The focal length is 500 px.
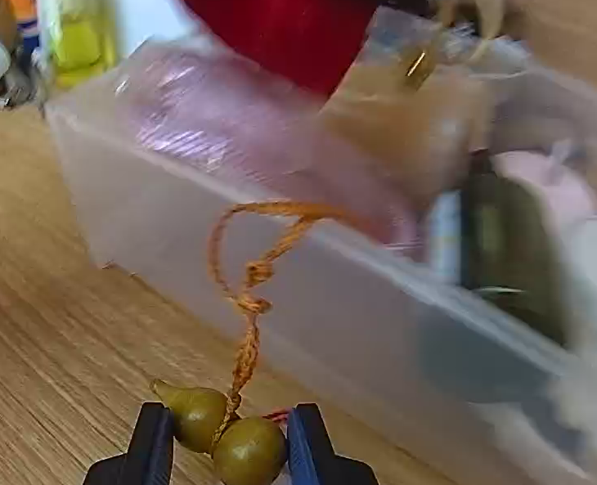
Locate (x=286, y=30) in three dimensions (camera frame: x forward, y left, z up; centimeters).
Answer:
(11.3, 0.2, 5.0)

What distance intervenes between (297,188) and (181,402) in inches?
2.30

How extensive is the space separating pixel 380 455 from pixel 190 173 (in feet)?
0.339

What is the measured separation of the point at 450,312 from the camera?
0.328 feet

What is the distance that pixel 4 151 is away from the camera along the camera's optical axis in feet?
0.865

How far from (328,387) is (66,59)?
0.920 ft

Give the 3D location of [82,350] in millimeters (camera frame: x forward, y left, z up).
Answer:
(171, 79, -39)

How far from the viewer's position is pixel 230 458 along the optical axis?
10.5cm

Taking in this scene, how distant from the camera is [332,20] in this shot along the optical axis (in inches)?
4.41

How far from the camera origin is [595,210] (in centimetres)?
18.7

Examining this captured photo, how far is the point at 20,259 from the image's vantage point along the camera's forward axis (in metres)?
0.202

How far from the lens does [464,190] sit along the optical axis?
14.3 cm

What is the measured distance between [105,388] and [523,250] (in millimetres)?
139

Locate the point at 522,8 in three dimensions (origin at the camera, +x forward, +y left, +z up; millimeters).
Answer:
(279, -147, 151)

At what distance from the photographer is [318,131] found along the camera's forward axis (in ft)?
0.391

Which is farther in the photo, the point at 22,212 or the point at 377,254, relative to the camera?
the point at 22,212

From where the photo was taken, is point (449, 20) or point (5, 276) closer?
point (5, 276)

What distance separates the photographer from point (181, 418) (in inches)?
4.39

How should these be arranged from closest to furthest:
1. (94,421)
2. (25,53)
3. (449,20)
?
1. (94,421)
2. (449,20)
3. (25,53)

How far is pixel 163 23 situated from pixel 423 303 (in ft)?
0.881

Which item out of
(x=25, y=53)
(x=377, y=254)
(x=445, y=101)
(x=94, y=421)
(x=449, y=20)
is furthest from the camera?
(x=25, y=53)

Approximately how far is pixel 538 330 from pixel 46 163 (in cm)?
25.2

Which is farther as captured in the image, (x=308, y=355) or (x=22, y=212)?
(x=22, y=212)
